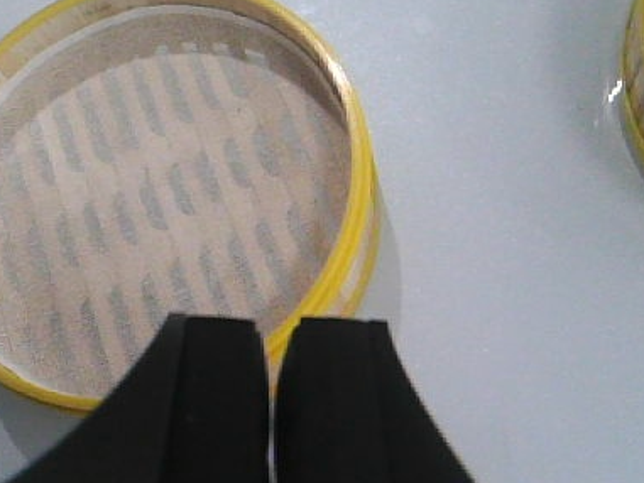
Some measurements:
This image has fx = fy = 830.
The depth of point (332, 196) is 40 centimeters.
The actual distance between point (29, 380) and point (384, 232) is close to 18 centimeters.
The image puts point (136, 380) at a depth of 10 centimeters.
The distance between the lens and point (474, 456) is 38 centimeters.
Judging by eye, point (531, 32) is 44 centimeters from the camera.
Measured from the camera, point (306, 259) is 39 centimeters away.
Point (29, 380) lies at roughly 36 centimeters from the camera.
The estimated distance from point (531, 32) to point (332, 196) is 15 centimeters.
